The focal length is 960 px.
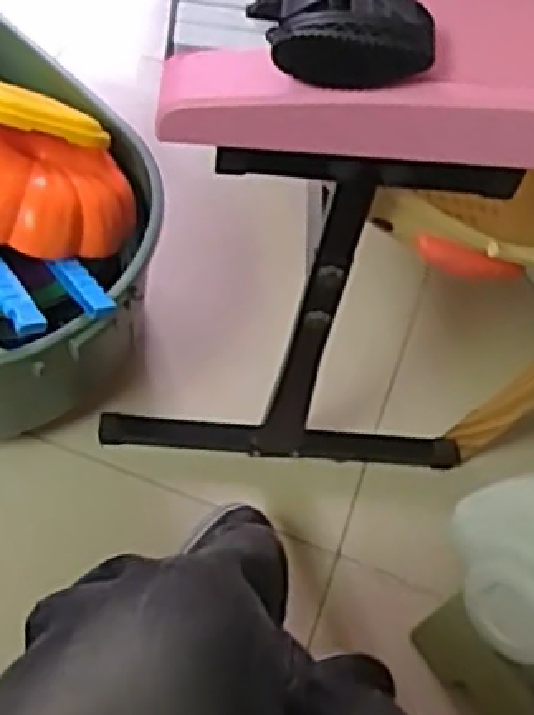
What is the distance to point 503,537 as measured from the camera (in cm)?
82.4

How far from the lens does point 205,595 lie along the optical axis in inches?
17.94

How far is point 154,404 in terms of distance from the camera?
42.03 inches

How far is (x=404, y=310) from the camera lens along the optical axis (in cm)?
122.4

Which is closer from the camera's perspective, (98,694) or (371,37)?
(98,694)

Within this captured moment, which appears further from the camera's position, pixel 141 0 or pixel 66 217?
pixel 141 0

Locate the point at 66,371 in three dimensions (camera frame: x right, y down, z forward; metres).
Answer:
(-0.218, 0.015, 1.035)

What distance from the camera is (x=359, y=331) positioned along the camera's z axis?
1173mm

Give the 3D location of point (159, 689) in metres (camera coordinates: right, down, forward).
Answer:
(-0.048, 0.146, 0.435)

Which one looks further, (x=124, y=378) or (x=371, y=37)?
(x=124, y=378)

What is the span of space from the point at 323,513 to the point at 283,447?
3.25 inches

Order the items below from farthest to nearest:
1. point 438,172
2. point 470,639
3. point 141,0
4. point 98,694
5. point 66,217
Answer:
point 141,0 → point 470,639 → point 66,217 → point 438,172 → point 98,694

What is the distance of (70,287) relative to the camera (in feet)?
2.815

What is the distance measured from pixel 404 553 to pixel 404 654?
0.349ft

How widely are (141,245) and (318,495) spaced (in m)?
0.355

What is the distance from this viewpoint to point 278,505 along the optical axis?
1.064 metres

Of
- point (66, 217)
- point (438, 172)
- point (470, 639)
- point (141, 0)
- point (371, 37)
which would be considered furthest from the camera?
point (141, 0)

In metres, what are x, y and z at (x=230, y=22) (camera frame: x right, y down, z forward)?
(-0.023, -0.215, 0.605)

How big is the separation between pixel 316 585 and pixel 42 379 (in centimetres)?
35.8

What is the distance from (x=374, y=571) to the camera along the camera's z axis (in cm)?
106.1

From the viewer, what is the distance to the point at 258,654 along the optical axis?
0.455 metres

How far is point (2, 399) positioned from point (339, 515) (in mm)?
385

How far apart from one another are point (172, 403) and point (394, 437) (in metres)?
0.249
